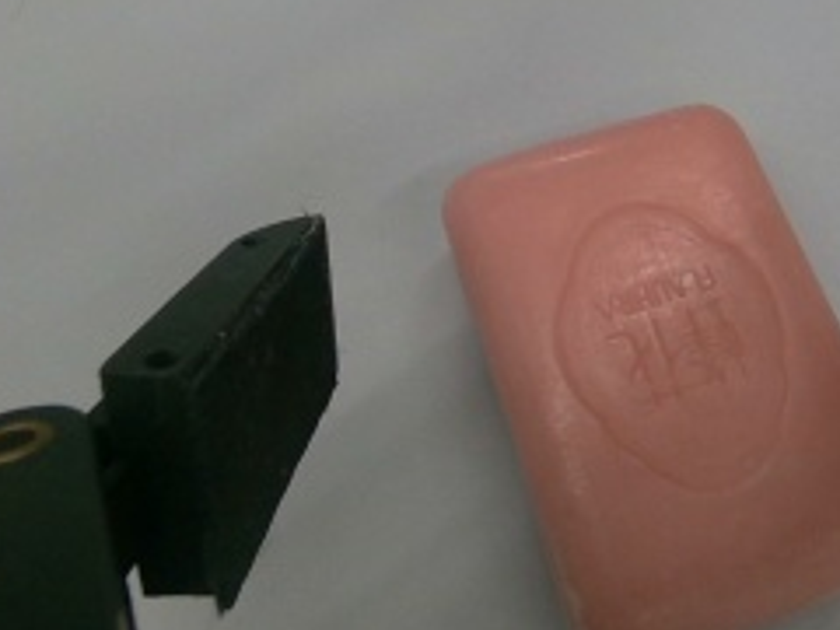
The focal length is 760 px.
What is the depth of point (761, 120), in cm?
15.6
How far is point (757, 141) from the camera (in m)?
0.154
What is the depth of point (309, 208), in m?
0.151
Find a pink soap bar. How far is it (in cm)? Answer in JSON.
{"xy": [722, 488], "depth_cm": 10.4}
